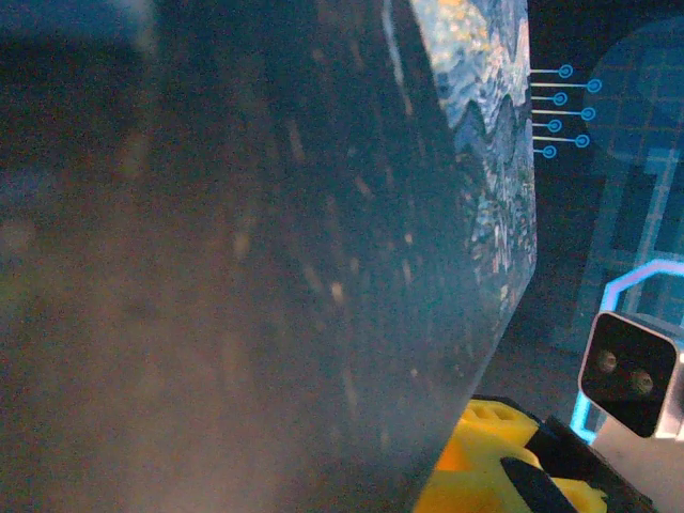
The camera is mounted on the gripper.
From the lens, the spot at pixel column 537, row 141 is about 606mm away.
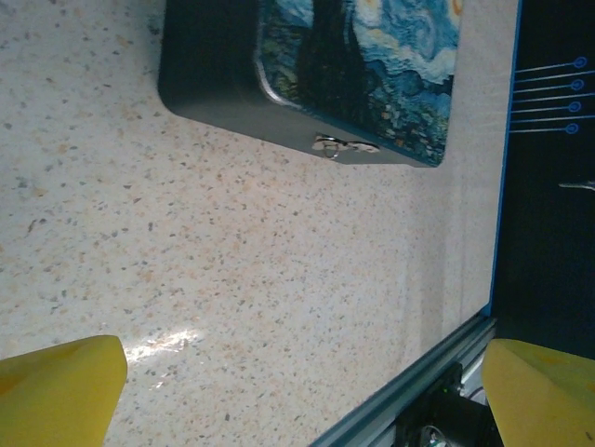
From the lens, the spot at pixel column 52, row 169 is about 143mm away.
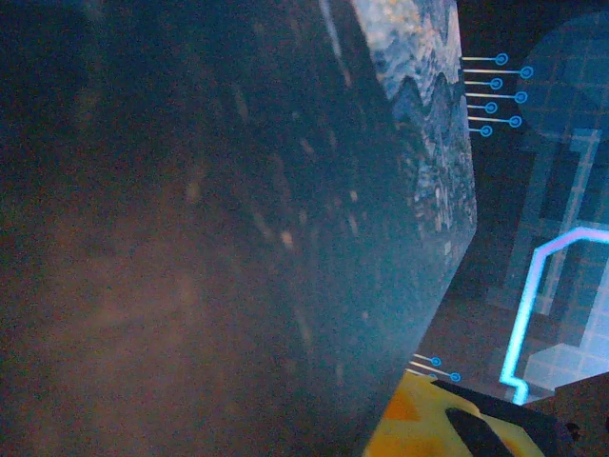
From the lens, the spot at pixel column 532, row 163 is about 581mm away.
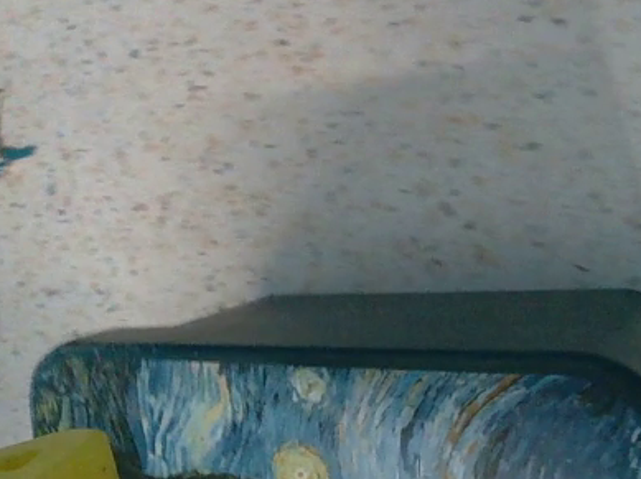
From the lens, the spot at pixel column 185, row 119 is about 214mm away.
